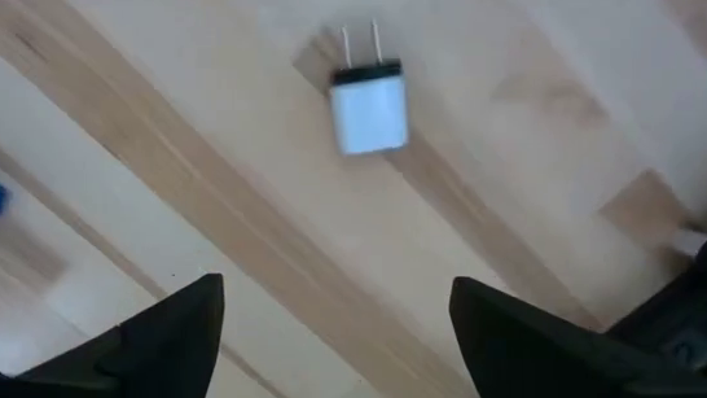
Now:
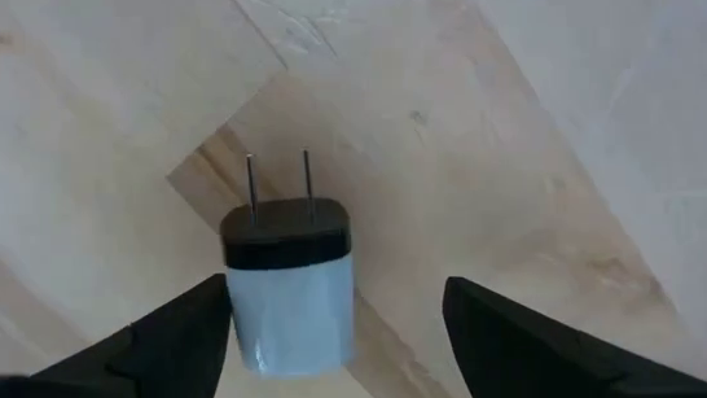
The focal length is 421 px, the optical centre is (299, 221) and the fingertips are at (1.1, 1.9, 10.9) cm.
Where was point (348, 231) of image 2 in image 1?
[402, 68]
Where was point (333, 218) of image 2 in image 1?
[393, 59]
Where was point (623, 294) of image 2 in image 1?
[573, 110]
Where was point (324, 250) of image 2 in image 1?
[388, 72]
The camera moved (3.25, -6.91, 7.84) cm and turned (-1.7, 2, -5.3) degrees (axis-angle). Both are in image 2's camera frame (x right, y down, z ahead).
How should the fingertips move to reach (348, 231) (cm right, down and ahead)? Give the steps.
In image 1: (402, 68)
Lens distortion: small
Corrected for the turn = (402, 68) rotated by (1.7, -2, 5.3) degrees = (402, 65)
Disparity in y = 65 - 231 = -166 px
Pixels from centre = 65 - 221 = -156 px
Depth = (focal length × move down - pixels from centre × move ahead) / disparity = (421 × (-6.91) - (-156) × 7.84) / (-166) = (-2909.11 - (-1223.04)) / (-166) = -1686.07 / (-166) = 10.2 cm
Right of the camera = (x - centre x) × depth / focal length = (348 - 299) × 10.2 / 421 = 1.2 cm
Down from the camera = (y - centre y) × depth / focal length = (231 - 221) × 10.2 / 421 = 0.2 cm
From the fingertips = (right, down, depth) - fingertips = (1.2, 0.2, 10.2) - (1.1, 1.9, 10.9) = (0.1, -1.7, -0.7) cm
If I closed now, would that point be between the fingertips? maybe
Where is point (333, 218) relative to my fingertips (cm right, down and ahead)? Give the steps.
In image 1: (393, 59)
Lens distortion: small
Corrected for the turn = (393, 59) rotated by (1.7, -2, 5.3) degrees = (394, 55)
Disparity in y = 55 - 218 = -163 px
Pixels from centre = 55 - 221 = -166 px
Depth = (focal length × move down - pixels from centre × move ahead) / disparity = (421 × (-6.91) - (-166) × 7.84) / (-163) = (-2909.11 - (-1301.44)) / (-163) = -1607.67 / (-163) = 9.9 cm
Right of the camera = (x - centre x) × depth / focal length = (333 - 299) × 9.9 / 421 = 0.8 cm
Down from the camera = (y - centre y) × depth / focal length = (218 - 221) × 9.9 / 421 = -0.1 cm
From the fingertips = (right, down, depth) - fingertips = (0.8, -0.1, 9.9) - (1.1, 1.9, 10.9) = (-0.3, -2.0, -1.0) cm
If I closed now, would that point be between the fingertips? no
